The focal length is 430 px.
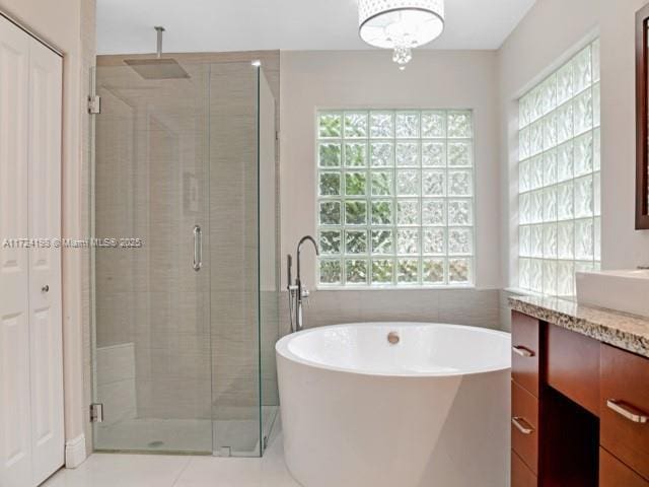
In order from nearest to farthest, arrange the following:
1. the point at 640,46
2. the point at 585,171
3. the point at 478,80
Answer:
the point at 640,46 < the point at 585,171 < the point at 478,80

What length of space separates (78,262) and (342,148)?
6.23 feet

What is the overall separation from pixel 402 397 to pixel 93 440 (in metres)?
1.79

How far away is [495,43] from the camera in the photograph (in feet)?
9.82

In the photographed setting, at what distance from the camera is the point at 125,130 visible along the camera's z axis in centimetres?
247

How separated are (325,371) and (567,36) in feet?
6.82

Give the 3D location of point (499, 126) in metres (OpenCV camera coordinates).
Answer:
(1.26, -0.85, 3.08)

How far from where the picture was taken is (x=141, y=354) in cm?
249

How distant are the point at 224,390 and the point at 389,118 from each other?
7.26 feet

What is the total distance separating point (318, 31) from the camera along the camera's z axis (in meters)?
2.83

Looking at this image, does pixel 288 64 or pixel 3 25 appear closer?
pixel 3 25

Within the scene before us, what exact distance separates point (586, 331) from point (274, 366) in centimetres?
200

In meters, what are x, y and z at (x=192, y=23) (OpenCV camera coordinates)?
(-0.85, -1.41, 2.73)

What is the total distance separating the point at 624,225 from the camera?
1.77 meters

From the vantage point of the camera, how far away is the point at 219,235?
2432 millimetres

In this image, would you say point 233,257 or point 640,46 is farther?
point 233,257

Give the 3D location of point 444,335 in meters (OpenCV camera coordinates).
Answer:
(0.81, 0.62, 2.87)

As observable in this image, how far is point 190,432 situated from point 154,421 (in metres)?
0.22

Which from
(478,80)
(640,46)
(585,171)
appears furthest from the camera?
(478,80)

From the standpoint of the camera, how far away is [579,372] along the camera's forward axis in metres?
1.08

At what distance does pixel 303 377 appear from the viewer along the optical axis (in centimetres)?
201

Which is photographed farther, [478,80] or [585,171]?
[478,80]

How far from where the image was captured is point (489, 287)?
3100 mm
